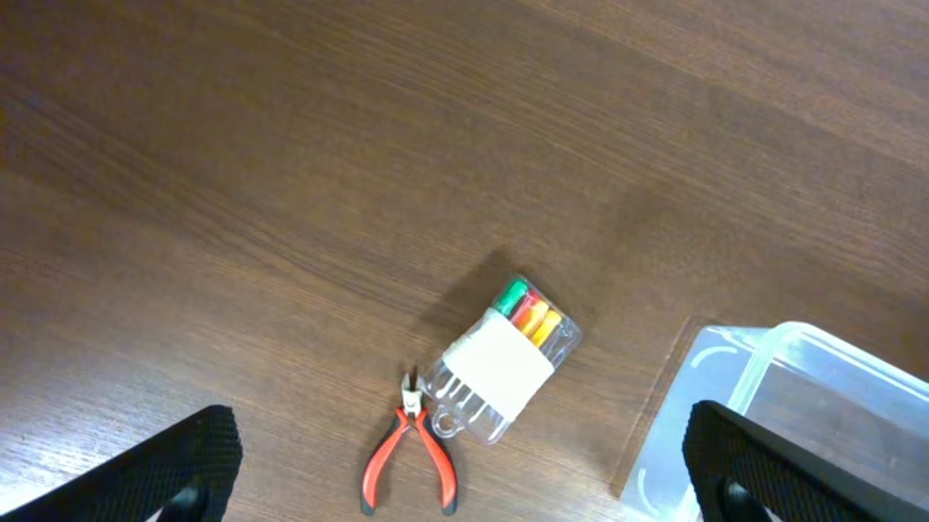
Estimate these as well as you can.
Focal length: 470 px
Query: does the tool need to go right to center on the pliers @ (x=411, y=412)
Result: Nope.
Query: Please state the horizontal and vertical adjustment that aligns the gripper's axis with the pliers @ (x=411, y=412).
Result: The alignment correction needed for the pliers @ (x=411, y=412) in the gripper's own frame is 0.041 meters left and 0.186 meters down.
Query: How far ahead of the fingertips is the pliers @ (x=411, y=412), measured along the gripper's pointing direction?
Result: The along-axis distance from the fingertips to the pliers @ (x=411, y=412) works out to 0.198 meters.
